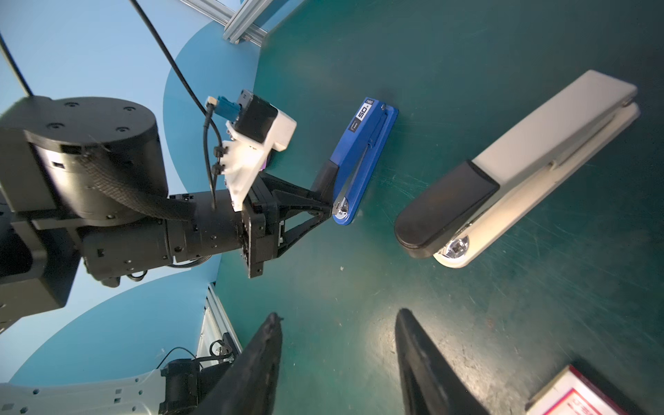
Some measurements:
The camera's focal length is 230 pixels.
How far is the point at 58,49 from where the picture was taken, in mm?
482
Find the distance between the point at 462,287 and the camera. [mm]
194
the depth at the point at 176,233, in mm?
182
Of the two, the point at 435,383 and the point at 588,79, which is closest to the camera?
point at 435,383
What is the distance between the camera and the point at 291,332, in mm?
368
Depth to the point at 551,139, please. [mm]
129
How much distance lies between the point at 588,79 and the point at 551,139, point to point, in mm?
39
